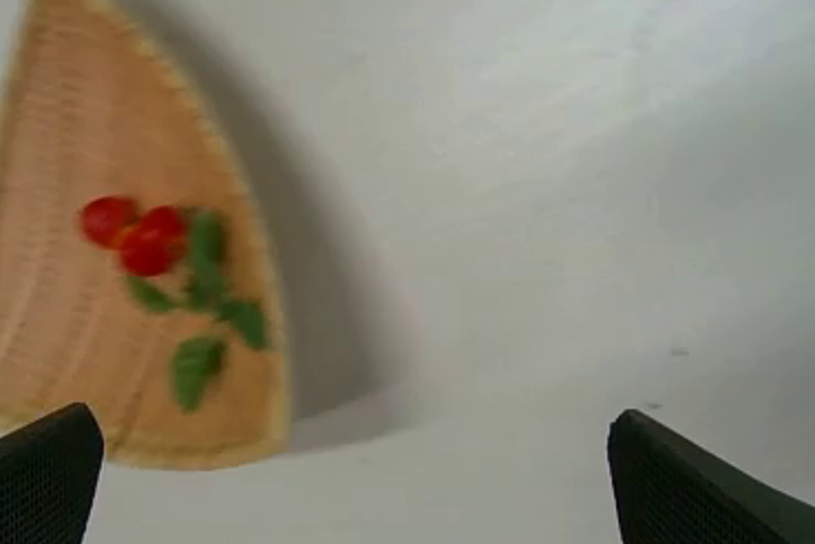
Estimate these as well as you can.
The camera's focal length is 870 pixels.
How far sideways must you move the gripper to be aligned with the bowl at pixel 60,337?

It's 0.160 meters to the left.

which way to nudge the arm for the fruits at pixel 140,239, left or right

From what I can see, left.

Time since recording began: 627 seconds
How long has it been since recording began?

627 seconds

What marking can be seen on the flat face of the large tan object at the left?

It has faint, lighter curved lines running across its face.

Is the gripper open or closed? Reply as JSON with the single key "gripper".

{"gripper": "open"}

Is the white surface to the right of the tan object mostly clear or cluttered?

Mostly clear

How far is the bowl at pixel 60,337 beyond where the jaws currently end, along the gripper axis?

Still 0.186 meters.

